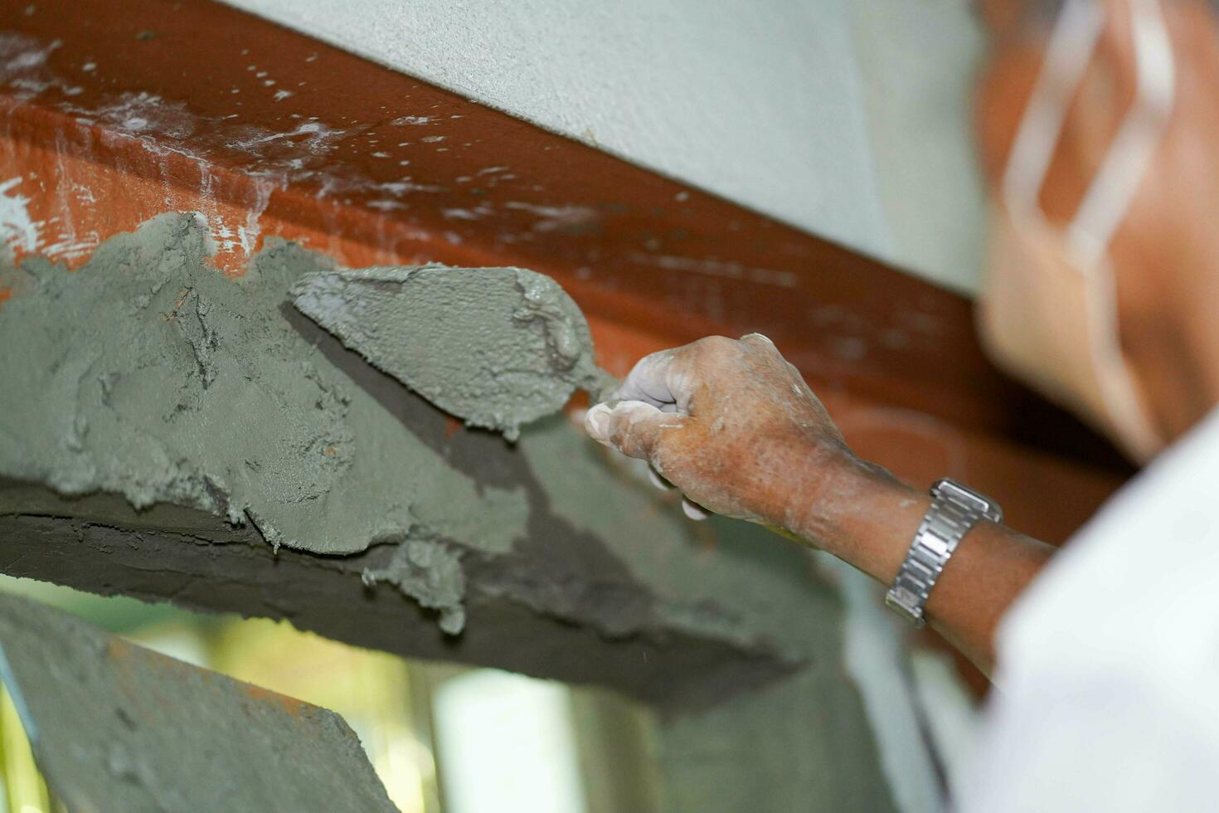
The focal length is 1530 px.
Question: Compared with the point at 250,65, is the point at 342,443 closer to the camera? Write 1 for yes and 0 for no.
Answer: 0

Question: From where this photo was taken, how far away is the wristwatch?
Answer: Looks like 69.0 cm.

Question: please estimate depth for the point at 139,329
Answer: It's 69.6 cm away.

